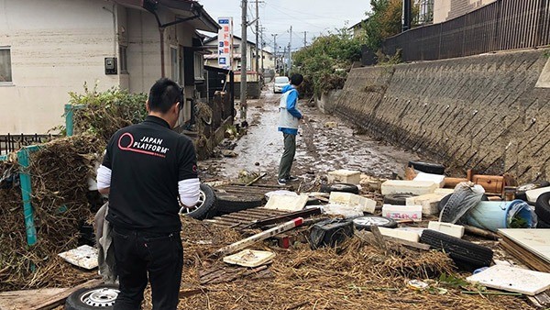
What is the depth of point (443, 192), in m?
7.531
